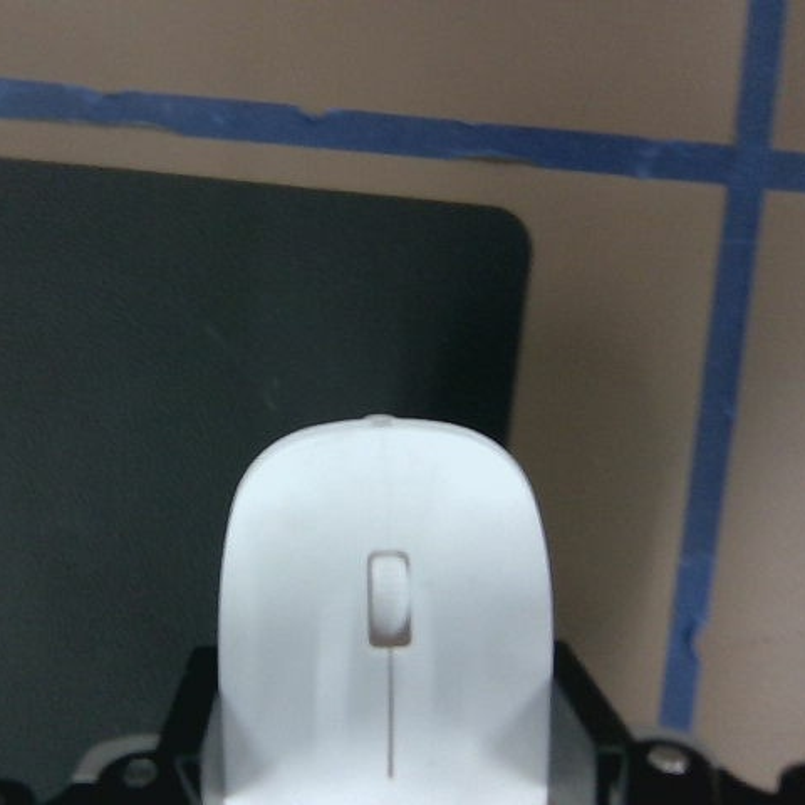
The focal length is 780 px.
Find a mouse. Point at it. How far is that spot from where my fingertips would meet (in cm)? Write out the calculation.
Where the fingertips would meet: pixel (377, 683), depth: about 16.0 cm
Mouse: pixel (386, 628), depth: about 13.3 cm
Forward = object depth - fingertip depth = 13.3 - 16.0 = -2.7 cm
Right of the fingertips: about 0.0 cm
Down from the fingertips: about -1.9 cm
Straight-line distance = sqrt(forward^2 + right^2 + down^2) = sqrt((-2.7)^2 + 0.0^2 + (-1.9)^2) = 3.3 cm
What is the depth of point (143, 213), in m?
0.20
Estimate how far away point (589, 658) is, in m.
0.22
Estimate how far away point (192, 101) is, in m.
0.20
